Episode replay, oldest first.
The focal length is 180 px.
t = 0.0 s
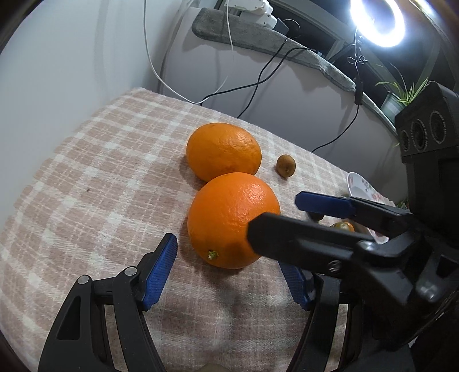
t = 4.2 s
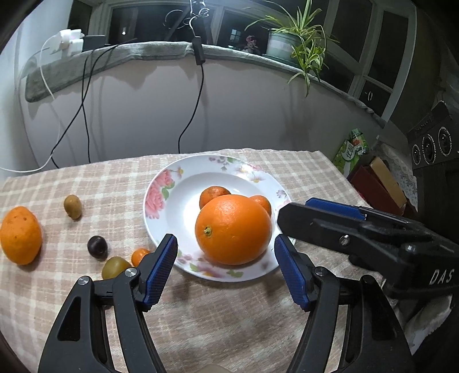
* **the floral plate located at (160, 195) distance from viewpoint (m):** 0.195
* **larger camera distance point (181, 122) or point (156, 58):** point (181, 122)
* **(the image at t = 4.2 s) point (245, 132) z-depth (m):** 0.499
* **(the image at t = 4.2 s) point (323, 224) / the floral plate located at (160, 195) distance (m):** 0.172
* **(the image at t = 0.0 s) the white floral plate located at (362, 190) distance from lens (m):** 0.282
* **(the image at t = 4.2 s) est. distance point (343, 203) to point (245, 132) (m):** 0.335
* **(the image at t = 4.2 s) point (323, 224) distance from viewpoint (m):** 0.075
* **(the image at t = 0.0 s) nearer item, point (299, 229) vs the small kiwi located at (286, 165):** point (299, 229)
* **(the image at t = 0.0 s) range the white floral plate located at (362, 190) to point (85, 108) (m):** 0.496
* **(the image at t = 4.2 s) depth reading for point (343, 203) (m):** 0.298
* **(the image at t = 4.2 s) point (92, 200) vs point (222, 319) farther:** point (92, 200)
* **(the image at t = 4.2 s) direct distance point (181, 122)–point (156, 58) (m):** 0.178
